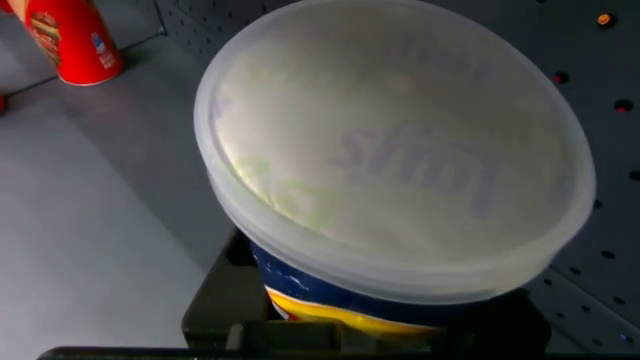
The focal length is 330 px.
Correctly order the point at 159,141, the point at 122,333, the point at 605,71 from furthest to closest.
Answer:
the point at 159,141, the point at 122,333, the point at 605,71

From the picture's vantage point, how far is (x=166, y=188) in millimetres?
284

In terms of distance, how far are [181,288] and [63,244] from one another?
0.100 meters

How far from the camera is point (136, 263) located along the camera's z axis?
243mm

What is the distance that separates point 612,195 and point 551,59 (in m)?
0.076

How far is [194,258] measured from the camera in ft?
0.817

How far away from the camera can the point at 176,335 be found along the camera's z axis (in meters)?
0.217

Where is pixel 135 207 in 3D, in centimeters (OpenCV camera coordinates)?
(-15.1, 2.1, 27.1)

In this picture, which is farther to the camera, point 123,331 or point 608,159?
point 123,331

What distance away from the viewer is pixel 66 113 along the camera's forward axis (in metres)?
0.325

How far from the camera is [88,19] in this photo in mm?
302

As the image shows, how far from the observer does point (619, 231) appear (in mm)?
169

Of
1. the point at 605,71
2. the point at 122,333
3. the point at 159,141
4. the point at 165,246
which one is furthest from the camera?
the point at 159,141

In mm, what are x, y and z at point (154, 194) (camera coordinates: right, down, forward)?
(-140, 11, 279)

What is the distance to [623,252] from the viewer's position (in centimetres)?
17.4

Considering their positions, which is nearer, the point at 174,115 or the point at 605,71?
the point at 605,71

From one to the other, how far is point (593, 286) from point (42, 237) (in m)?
0.384

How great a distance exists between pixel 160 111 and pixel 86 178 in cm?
9.6

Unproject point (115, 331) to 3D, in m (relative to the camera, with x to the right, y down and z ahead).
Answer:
(-0.134, 0.099, 0.216)

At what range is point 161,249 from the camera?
0.251 metres

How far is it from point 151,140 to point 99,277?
0.439 ft

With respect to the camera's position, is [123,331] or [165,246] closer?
[123,331]

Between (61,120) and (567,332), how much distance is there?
0.471 m
